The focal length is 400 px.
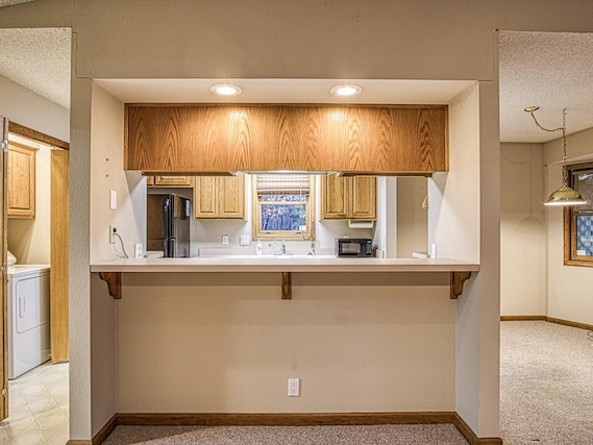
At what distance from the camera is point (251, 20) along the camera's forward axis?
2227 millimetres

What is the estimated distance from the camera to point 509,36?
225 centimetres

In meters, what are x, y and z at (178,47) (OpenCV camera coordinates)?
(-0.65, -0.97, 2.23)

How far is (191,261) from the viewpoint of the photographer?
2.36 meters

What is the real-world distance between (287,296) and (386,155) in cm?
112

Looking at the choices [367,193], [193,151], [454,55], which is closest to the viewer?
[454,55]

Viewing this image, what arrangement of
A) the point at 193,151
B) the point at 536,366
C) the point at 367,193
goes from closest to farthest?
the point at 193,151 → the point at 536,366 → the point at 367,193

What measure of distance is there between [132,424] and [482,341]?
220 cm

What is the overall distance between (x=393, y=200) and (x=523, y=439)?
8.69ft

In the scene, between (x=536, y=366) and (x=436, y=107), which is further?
(x=536, y=366)

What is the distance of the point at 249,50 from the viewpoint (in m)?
2.23

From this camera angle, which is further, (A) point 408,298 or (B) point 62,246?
(B) point 62,246

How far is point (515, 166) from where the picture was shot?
530 centimetres

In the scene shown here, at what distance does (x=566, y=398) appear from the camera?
2.96 meters

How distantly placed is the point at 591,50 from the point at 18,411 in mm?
4465

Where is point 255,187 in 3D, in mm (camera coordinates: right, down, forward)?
(-536, -468, 5272)

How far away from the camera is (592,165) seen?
4786 millimetres

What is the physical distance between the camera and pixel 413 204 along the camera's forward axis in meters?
4.55

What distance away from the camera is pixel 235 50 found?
223 centimetres

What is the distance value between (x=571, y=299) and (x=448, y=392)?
11.6ft

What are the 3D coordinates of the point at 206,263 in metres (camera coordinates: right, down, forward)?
(-0.51, 0.23, 2.28)

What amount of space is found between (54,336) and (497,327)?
376 cm

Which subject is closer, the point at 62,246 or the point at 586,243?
the point at 62,246
